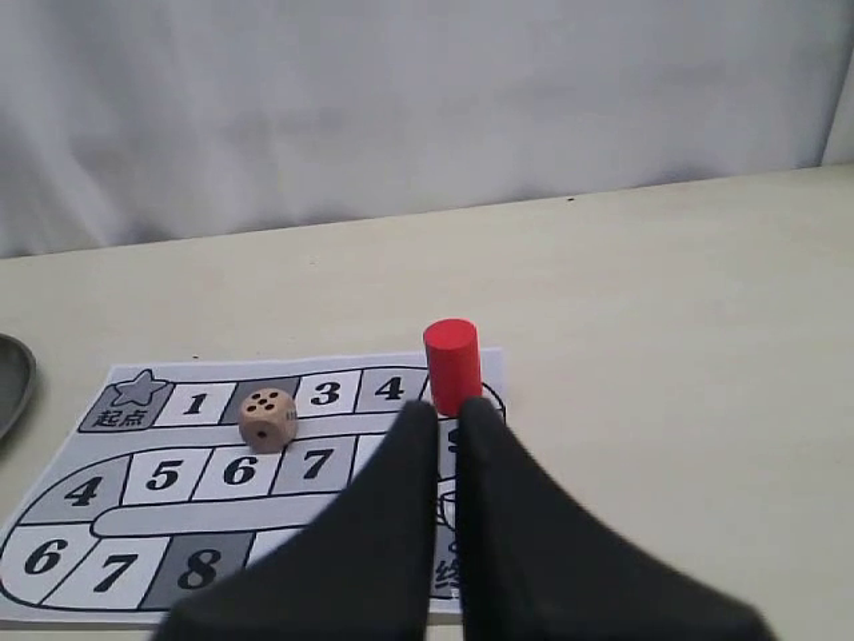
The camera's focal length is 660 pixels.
Given a maximum jaw aperture of 20 millimetres, is the die at 268,410 too wide to be grasped between the jaws? Yes or no?
yes
What 3D move in camera directions (left/right, up/down, forward/back) takes the die at 268,410 to the position of the board at 152,504? (Unit: millimeters)
63 millimetres left, 51 millimetres down and 19 millimetres back
